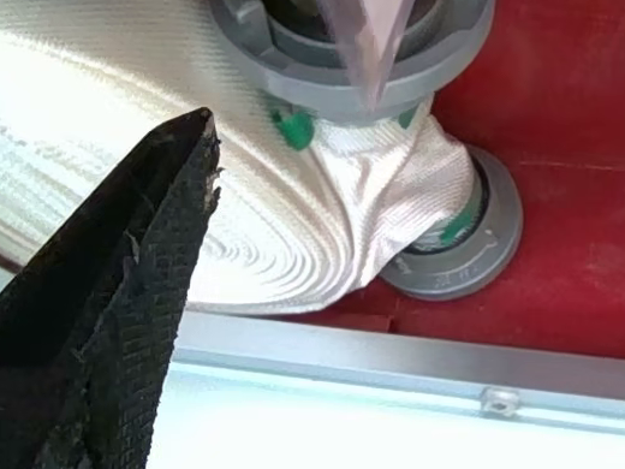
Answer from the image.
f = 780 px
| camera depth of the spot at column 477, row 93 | 0.456 m |
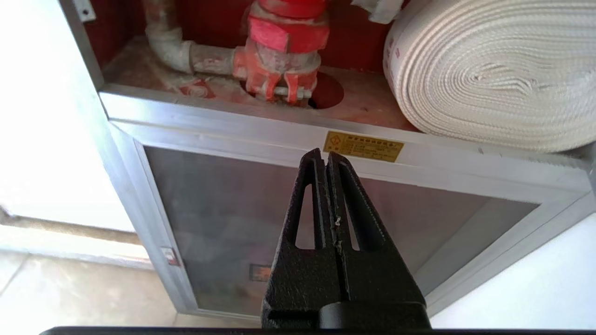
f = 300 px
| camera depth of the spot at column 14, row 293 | 1.042 m |
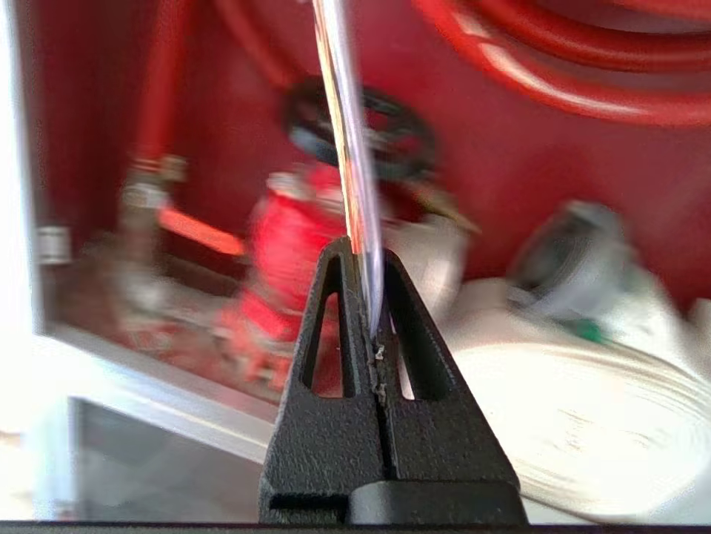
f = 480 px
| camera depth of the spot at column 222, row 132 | 0.449 m |
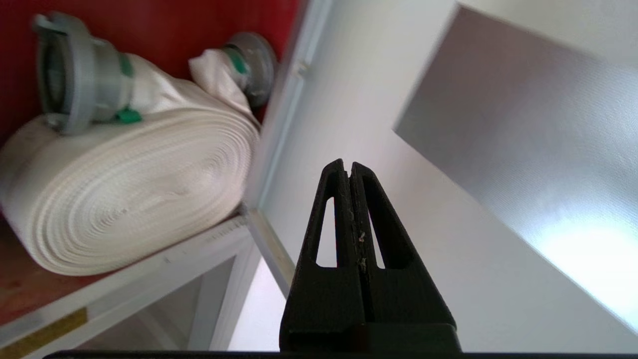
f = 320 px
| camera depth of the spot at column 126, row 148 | 0.327 m |
